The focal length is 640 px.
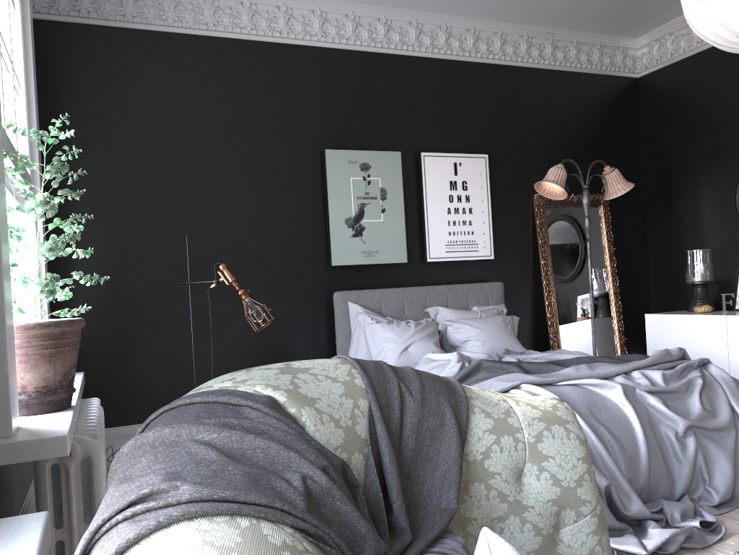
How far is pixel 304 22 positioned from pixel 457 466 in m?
5.12

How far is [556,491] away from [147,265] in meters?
4.26

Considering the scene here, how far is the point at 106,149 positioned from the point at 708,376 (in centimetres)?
465

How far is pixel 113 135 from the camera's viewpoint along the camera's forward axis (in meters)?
5.12

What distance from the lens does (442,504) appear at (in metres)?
1.44

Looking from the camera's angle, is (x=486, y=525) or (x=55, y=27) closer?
(x=486, y=525)

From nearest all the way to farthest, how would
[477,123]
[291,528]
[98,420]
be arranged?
[291,528], [98,420], [477,123]

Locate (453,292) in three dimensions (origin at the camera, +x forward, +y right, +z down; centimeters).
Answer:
(611, 80, 2)

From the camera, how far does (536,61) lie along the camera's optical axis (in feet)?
22.0

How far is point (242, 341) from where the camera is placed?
5.48 metres

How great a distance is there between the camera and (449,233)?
6239 millimetres

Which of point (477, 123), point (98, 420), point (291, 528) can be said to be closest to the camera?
point (291, 528)

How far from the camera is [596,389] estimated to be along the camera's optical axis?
3.73 metres

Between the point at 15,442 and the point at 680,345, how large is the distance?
587cm

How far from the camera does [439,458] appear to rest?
60.4 inches

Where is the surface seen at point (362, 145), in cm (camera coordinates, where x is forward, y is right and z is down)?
(595, -6, -134)

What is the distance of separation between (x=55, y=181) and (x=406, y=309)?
384 cm

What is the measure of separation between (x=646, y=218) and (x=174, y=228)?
17.0 feet

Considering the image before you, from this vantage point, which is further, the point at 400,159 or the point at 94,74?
the point at 400,159

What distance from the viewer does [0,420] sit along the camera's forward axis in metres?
1.96

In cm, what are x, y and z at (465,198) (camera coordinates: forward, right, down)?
(631, 95, -91)

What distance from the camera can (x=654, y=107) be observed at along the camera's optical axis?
23.3 ft

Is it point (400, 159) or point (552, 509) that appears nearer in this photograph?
point (552, 509)
